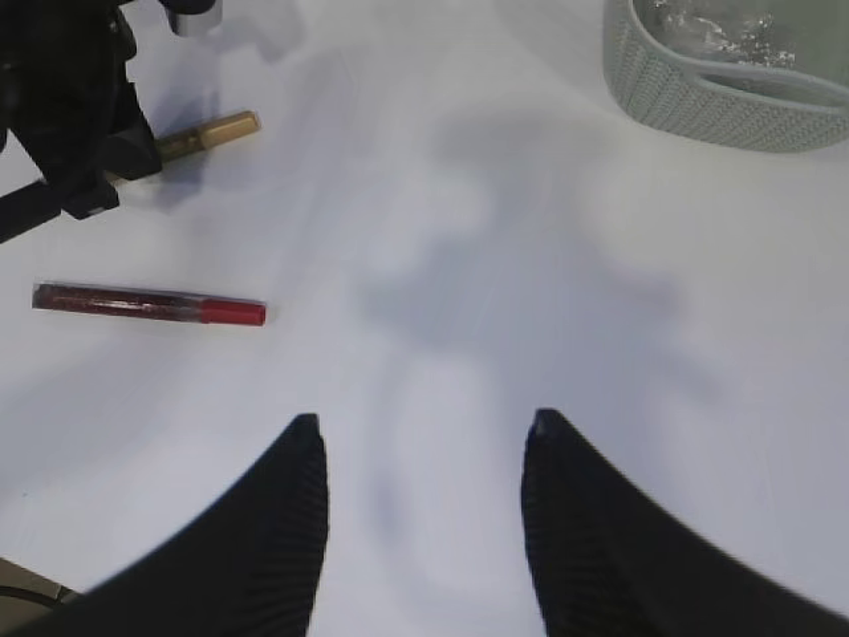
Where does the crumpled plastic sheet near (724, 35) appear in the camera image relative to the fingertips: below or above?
above

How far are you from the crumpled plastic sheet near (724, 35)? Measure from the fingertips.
333 millimeters

